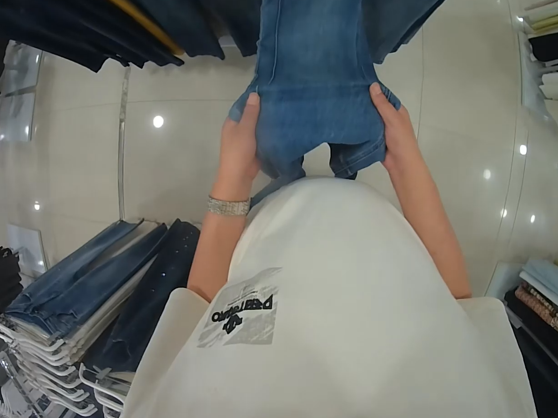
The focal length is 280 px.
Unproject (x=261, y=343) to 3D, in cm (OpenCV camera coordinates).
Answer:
(-1.5, 11.2, 21.3)

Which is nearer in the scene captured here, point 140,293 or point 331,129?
point 331,129

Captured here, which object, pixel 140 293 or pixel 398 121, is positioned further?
pixel 140 293

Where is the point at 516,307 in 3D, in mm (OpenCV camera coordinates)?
(1711, 693, 1355)

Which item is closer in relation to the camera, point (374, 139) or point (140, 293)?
point (374, 139)

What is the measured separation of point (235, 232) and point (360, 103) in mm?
271

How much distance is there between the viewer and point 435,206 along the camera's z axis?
37.5 cm

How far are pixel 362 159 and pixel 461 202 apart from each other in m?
1.455

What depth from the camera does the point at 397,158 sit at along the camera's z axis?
15.19 inches

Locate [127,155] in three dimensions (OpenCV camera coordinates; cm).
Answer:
(-92.8, -33.4, 150.8)

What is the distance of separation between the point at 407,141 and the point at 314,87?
15.9 centimetres

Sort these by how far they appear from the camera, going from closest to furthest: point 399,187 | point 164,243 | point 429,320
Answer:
point 429,320
point 399,187
point 164,243

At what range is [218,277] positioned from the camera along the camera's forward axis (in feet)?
1.328

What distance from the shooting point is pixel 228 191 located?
1.337ft

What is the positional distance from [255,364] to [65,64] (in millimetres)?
2272

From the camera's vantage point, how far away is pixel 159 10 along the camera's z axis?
0.659 m

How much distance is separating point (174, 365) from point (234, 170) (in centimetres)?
27.7

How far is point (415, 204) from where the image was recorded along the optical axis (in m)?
0.381

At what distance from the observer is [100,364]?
51.5cm

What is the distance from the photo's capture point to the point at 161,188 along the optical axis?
152.3cm

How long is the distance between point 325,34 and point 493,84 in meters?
1.453

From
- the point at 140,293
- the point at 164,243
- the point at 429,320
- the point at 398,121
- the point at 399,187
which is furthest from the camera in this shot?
the point at 164,243

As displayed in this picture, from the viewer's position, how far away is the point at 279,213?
0.375 metres
